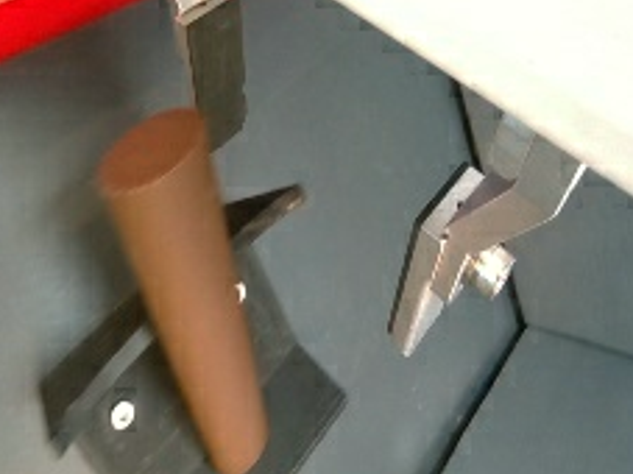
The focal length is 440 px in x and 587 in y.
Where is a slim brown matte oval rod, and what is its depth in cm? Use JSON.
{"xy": [157, 182], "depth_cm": 11.7}
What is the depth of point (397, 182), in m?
0.319
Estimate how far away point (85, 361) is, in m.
0.182
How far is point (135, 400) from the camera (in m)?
0.218
